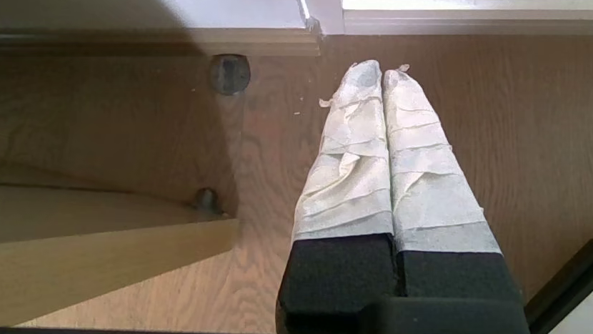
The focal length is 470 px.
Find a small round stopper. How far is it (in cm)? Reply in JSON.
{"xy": [230, 74], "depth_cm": 68.2}
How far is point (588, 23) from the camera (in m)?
0.65
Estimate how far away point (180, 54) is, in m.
0.69
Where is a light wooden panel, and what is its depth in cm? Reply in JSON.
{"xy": [18, 258], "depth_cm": 22.3}
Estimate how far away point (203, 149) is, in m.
0.66
